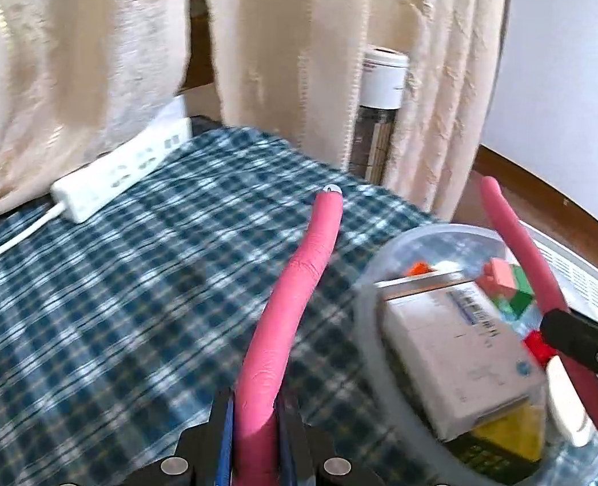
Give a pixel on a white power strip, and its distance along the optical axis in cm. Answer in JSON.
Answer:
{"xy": [120, 176], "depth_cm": 33.6}

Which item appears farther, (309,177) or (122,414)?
(309,177)

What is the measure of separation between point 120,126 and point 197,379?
0.251m

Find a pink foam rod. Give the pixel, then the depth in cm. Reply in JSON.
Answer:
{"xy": [298, 285], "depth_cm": 14.4}

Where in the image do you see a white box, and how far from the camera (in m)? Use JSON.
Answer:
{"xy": [463, 354], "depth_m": 0.158}

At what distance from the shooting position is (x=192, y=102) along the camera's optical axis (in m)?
0.501

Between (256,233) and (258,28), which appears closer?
(256,233)

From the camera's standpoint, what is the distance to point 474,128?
1.210 m

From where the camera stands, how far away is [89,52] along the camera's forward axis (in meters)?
0.262

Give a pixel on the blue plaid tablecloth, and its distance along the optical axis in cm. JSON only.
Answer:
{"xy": [23, 354], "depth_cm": 18.6}

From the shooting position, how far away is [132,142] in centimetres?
34.4

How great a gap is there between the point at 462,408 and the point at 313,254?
9.8cm

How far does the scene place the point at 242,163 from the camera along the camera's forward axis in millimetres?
397

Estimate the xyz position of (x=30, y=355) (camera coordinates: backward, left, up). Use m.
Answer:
(-0.186, 0.190, -0.073)

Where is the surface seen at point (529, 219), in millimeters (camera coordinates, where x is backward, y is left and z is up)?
(-1908, -1479, 215)

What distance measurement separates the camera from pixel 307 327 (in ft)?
0.746

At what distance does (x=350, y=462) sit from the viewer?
0.241 feet

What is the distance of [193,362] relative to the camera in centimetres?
20.0

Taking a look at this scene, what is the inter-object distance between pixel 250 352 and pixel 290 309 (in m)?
0.024

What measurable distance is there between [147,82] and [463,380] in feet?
1.131

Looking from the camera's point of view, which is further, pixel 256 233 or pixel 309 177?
pixel 309 177
